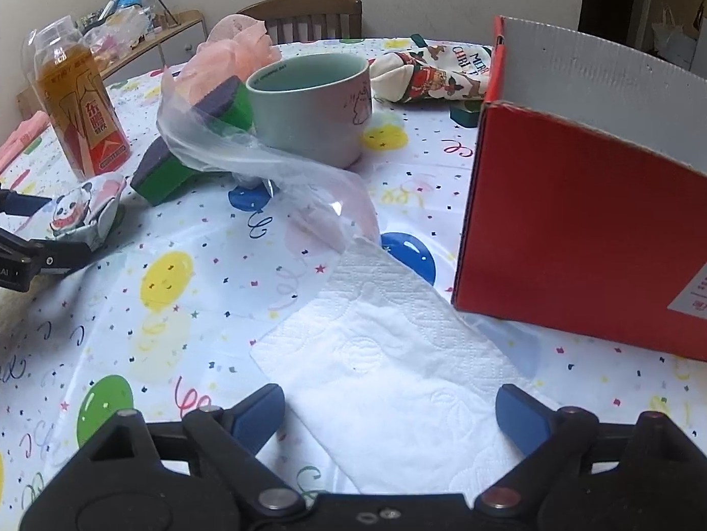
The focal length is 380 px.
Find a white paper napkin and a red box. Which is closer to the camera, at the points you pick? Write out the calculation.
White paper napkin: pixel (378, 366), depth ~ 15.9 cm
Red box: pixel (592, 230), depth ~ 11.7 cm
Compare the depths: 11.7 < 15.9
Answer: red box
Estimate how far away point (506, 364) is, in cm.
15.3
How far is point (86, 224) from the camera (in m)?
0.197
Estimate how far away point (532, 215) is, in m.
0.123
